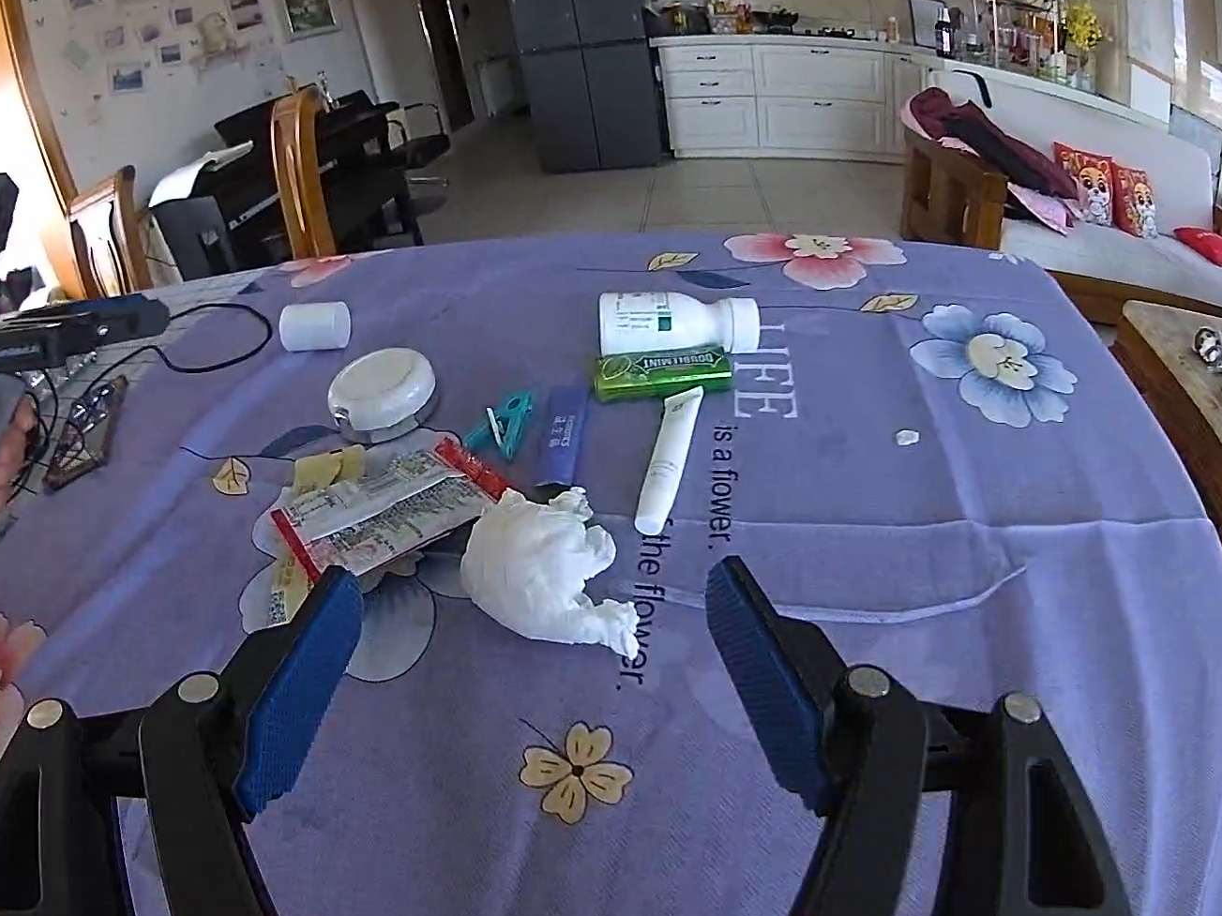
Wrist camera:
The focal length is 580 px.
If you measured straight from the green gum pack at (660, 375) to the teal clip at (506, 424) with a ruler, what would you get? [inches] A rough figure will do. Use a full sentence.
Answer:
A straight line from the green gum pack at (660, 375) to the teal clip at (506, 424) would be 4 inches long.
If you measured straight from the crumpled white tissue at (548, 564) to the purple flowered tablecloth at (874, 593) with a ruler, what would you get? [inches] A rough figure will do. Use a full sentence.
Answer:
A straight line from the crumpled white tissue at (548, 564) to the purple flowered tablecloth at (874, 593) would be 6 inches long.
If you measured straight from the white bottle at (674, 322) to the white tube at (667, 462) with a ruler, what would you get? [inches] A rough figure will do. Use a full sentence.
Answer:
A straight line from the white bottle at (674, 322) to the white tube at (667, 462) would be 4 inches long.
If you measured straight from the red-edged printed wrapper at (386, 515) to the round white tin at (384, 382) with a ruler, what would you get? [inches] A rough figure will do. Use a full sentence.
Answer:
A straight line from the red-edged printed wrapper at (386, 515) to the round white tin at (384, 382) would be 4 inches long.
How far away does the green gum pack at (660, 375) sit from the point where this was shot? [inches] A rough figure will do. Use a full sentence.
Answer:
The picture puts the green gum pack at (660, 375) at a depth of 13 inches.
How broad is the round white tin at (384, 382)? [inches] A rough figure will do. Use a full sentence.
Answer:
The round white tin at (384, 382) measures 3 inches across.
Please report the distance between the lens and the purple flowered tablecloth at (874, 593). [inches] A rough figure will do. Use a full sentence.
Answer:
The purple flowered tablecloth at (874, 593) has a depth from the camera of 8 inches.
